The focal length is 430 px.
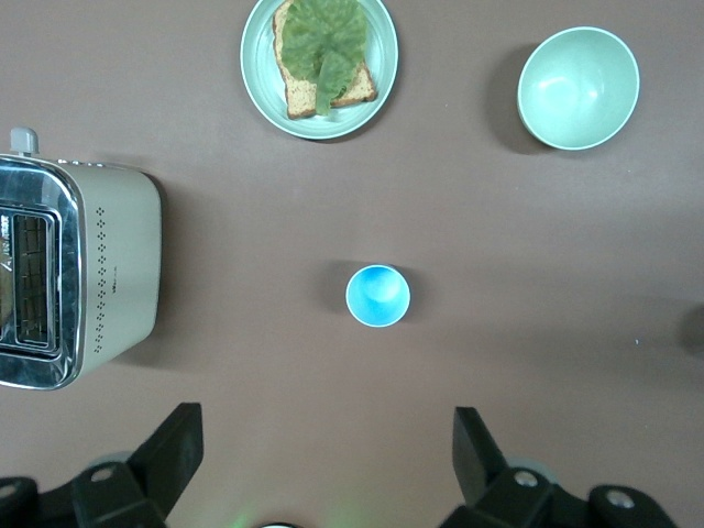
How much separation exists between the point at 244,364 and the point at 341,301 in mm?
177

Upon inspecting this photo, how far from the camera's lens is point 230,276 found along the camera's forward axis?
0.615m

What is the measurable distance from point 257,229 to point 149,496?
1.672 ft

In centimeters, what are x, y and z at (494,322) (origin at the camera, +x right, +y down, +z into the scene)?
(19.5, 7.6, 59.8)

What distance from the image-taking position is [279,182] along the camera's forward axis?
1.928ft

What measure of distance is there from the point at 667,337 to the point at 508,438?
0.855 ft

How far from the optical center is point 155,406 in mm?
660

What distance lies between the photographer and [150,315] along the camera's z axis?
59.4 cm

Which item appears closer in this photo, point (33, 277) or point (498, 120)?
point (33, 277)

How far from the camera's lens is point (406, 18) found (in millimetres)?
541

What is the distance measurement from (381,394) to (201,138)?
1.459 ft

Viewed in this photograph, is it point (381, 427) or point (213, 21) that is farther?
point (381, 427)

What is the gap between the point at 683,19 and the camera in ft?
1.701

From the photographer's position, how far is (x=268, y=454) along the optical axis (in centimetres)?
66.0

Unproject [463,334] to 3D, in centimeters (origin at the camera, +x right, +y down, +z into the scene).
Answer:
(15.3, 9.4, 60.4)

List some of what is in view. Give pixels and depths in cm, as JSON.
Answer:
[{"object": "pale green bowl", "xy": [578, 88], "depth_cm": 52.7}, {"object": "sky-blue cup", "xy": [377, 295], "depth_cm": 59.7}]

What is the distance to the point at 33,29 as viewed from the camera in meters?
0.576
